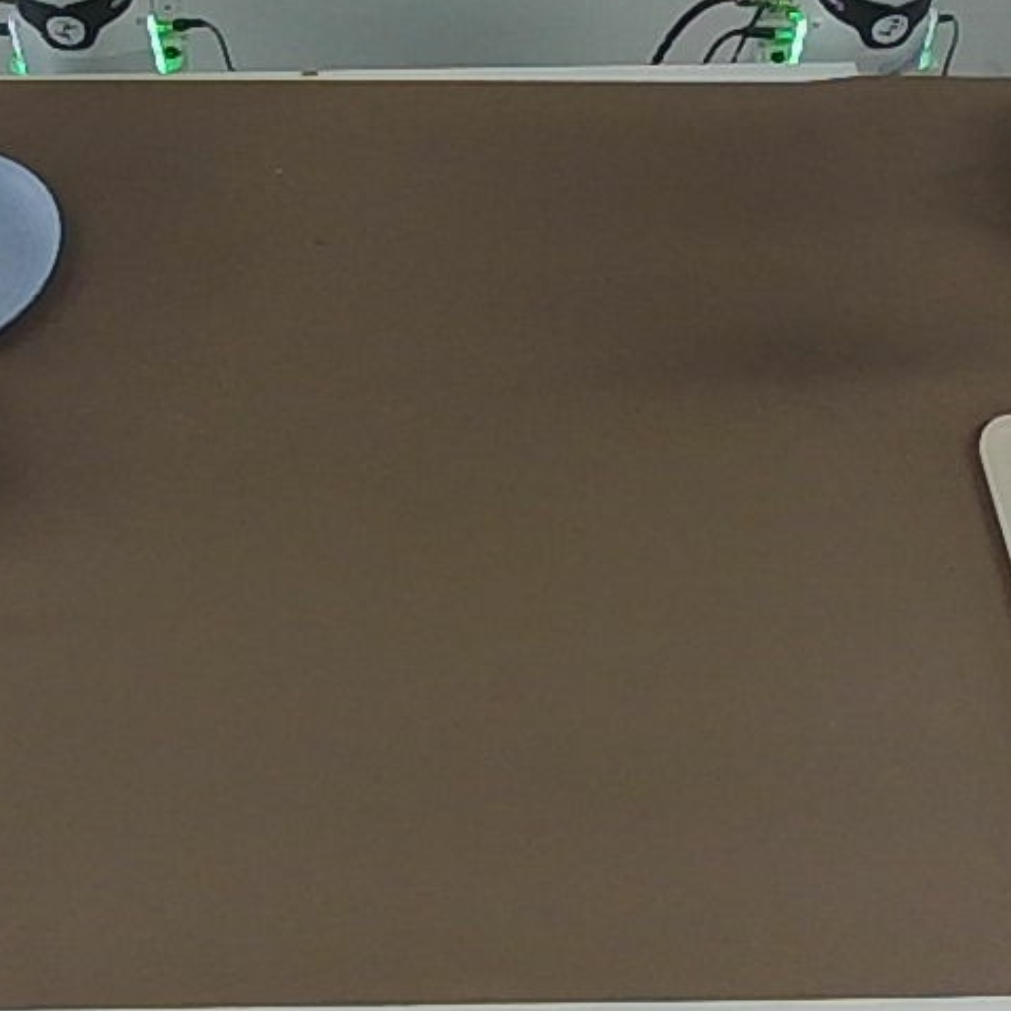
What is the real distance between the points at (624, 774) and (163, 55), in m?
0.888
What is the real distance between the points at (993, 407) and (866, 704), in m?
0.281
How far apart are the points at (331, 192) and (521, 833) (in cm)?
57.8
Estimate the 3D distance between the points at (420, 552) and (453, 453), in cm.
8.8
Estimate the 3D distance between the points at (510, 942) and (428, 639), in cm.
20.6
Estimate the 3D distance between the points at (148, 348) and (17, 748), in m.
0.330
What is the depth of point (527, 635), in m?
0.922
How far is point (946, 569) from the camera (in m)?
0.957
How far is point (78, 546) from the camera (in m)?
0.957
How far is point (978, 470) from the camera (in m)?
1.000
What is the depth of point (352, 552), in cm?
95.9
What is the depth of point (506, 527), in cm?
97.0
